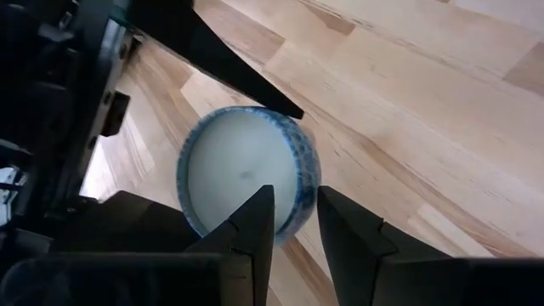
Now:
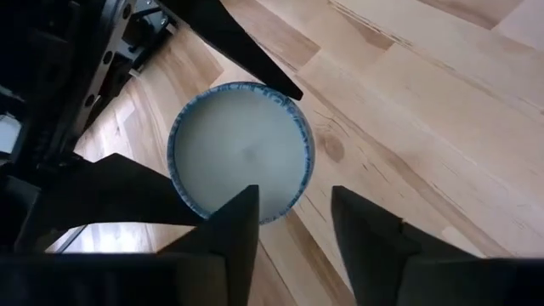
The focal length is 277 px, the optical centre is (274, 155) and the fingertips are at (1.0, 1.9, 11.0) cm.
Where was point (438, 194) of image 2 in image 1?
[410, 173]
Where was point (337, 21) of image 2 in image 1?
[299, 11]
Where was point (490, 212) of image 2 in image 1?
[462, 185]
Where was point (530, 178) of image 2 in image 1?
[497, 146]
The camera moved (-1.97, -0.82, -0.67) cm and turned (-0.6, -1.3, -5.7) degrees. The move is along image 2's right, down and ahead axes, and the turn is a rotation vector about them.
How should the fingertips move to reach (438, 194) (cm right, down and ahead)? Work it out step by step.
Match in image 1: (410, 173)
Lens distortion: small
With the camera's turn undone = (410, 173) rotated by (0.6, 1.3, 5.7) degrees = (415, 184)
Parallax in x = 415 - 438 = -23 px
Pixels from centre = 415 - 274 = 141 px
Depth = (focal length * move right - pixels from centre * move ahead) / parallax = (277 * (-1.97) - 141 * (-0.67)) / (-23) = (-545.69 - (-94.47)) / (-23) = -451.22 / (-23) = 19.6 cm
Right of the camera = (x - centre x) * depth / focal length = (438 - 274) * 19.6 / 277 = 11.6 cm
Down from the camera = (y - centre y) * depth / focal length = (194 - 155) * 19.6 / 277 = 2.8 cm
From the fingertips = (right, down, depth) - fingertips = (11.6, 2.8, 19.6) - (1.0, 1.9, 11.0) = (10.6, 0.9, 8.6) cm
Would closing now pinch that exact spot? no
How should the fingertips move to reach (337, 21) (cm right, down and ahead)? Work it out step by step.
Match in image 1: (299, 11)
Lens distortion: small
With the camera's turn undone = (299, 11) rotated by (0.6, 1.3, 5.7) degrees = (320, 10)
Parallax in x = 320 - 337 = -17 px
Pixels from centre = 320 - 274 = 46 px
Depth = (focal length * move right - pixels from centre * move ahead) / parallax = (277 * (-1.97) - 46 * (-0.67)) / (-17) = (-545.69 - (-30.82)) / (-17) = -514.87 / (-17) = 30.3 cm
Right of the camera: about 7.0 cm
Down from the camera: about -14.8 cm
From the fingertips = (right, down, depth) - fingertips = (7.0, -14.8, 30.3) - (1.0, 1.9, 11.0) = (6.0, -16.7, 19.3) cm
Would closing now pinch that exact spot? no
